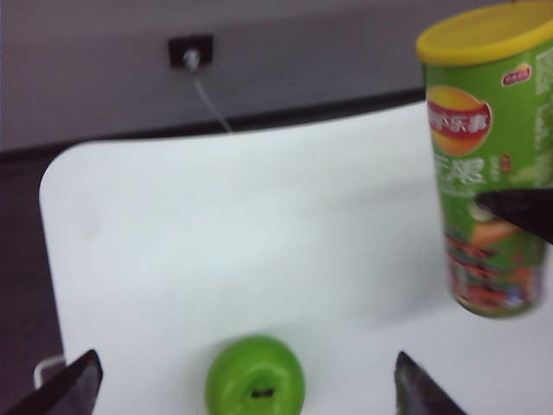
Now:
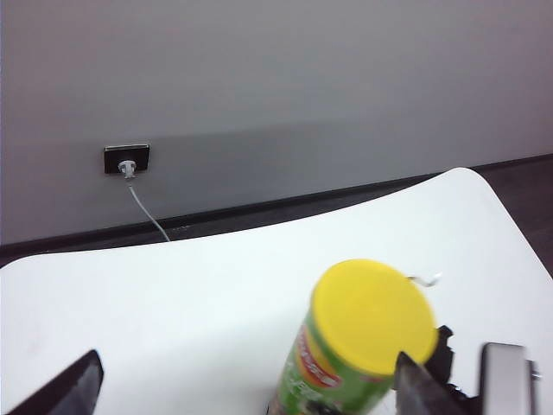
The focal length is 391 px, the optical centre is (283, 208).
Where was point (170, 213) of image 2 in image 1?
[237, 111]
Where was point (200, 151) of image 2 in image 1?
[266, 42]
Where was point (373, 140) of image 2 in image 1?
hidden
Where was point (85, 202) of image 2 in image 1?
[154, 97]
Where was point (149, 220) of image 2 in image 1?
[217, 118]
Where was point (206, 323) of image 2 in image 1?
[253, 223]
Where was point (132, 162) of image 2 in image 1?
[196, 54]
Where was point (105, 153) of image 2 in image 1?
[169, 44]
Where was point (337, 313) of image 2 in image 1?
moved
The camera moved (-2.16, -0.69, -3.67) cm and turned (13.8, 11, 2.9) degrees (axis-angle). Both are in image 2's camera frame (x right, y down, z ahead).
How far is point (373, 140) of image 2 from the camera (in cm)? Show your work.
In image 1: hidden, so can't triangulate
Depth: about 113.6 cm
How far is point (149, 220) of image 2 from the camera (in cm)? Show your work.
In image 1: (217, 118)
Lens distortion: small
Without the rotation = (217, 118) rotated by (-13.8, -11, -2.9) degrees = (136, 217)
Disparity in x = 136 - 149 = -13 px
Pixels from centre = 136 - 283 = -147 px
Depth = (focal length * move right - pixels from centre * move ahead) / disparity = (391 * (-2.16) - (-147) * (-3.67)) / (-13) = (-844.56 - 539.49) / (-13) = -1384.05 / (-13) = 106.5 cm
